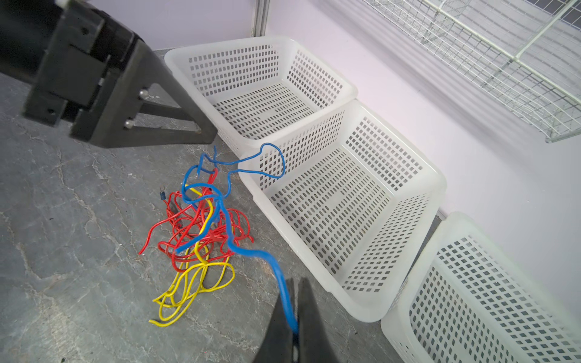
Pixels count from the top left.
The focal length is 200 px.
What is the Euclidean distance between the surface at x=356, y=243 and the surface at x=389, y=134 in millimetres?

~233 millimetres.

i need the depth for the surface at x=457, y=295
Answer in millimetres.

~391 millimetres.

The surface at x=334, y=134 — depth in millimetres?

~487 millimetres.

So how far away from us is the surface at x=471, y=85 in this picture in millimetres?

~404 millimetres.

